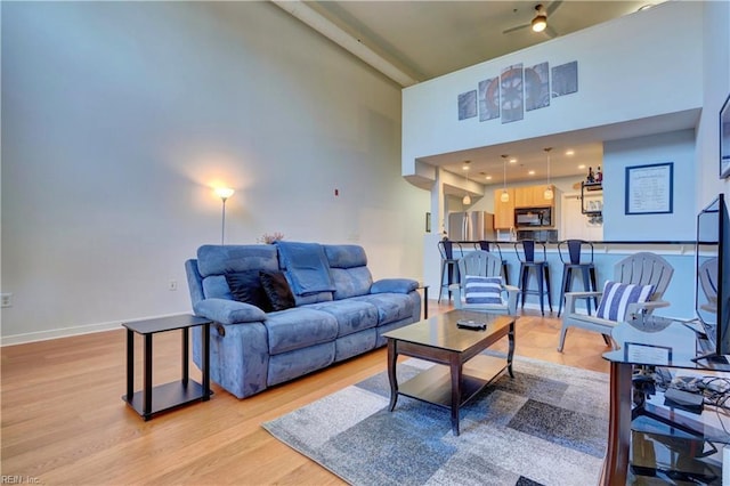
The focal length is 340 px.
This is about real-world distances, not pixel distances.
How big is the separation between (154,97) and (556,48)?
5.04 meters

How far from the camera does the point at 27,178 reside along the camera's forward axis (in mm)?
3307

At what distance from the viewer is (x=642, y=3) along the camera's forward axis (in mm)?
5047

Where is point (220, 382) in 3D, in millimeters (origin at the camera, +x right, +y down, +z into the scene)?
(-993, 961, 2352)

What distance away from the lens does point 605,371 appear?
104 inches

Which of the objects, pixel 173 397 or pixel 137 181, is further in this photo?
pixel 137 181

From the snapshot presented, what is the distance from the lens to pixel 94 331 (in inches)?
146

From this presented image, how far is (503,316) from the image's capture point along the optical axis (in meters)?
2.65

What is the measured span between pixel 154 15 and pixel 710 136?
19.8 feet

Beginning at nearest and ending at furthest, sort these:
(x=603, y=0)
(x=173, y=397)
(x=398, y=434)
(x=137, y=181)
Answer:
(x=398, y=434)
(x=173, y=397)
(x=137, y=181)
(x=603, y=0)

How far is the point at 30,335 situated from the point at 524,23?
7762 mm

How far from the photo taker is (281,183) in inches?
216

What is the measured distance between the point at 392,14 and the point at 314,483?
619 cm

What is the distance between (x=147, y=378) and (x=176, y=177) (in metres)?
3.03

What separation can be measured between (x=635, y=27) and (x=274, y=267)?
4818 mm

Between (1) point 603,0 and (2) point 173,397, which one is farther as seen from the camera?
(1) point 603,0

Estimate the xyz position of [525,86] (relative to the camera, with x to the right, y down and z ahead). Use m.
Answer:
(2.17, -2.12, 4.63)

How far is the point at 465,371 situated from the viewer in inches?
96.1

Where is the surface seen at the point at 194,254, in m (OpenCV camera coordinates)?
(-2.24, 0.16, 4.48)

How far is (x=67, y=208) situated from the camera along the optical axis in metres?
3.54

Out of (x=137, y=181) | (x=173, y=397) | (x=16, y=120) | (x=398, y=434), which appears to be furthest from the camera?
(x=137, y=181)

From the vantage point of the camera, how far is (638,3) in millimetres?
5059
